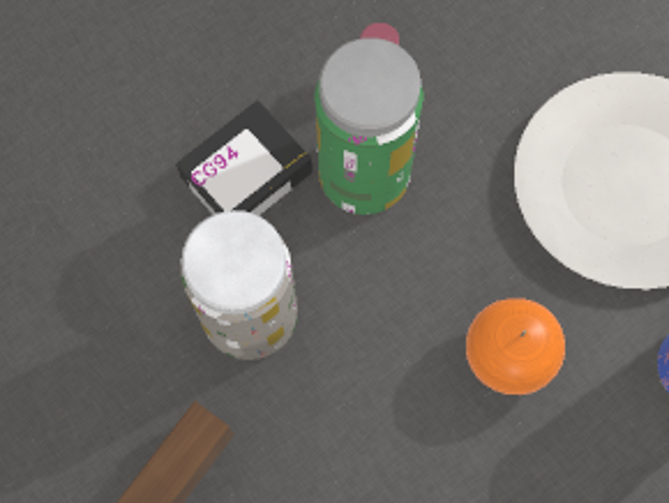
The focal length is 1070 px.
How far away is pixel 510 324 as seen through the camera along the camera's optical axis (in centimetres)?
73.5

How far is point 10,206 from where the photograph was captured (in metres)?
0.831

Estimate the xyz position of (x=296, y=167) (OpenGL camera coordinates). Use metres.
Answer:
(-0.029, 0.063, -0.808)

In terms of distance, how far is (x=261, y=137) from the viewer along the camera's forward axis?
0.817m

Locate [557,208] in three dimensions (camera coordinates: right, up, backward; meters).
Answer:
(0.165, 0.031, -0.819)

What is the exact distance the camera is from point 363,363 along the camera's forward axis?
2.591 ft

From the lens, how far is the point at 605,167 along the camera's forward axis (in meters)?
0.834

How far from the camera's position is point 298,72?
34.11 inches

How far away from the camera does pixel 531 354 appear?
72.9 cm

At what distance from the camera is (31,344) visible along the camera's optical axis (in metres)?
0.795

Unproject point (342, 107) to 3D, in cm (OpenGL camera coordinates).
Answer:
(0.5, 9.1, -68.8)

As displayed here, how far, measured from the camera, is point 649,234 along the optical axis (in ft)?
2.679
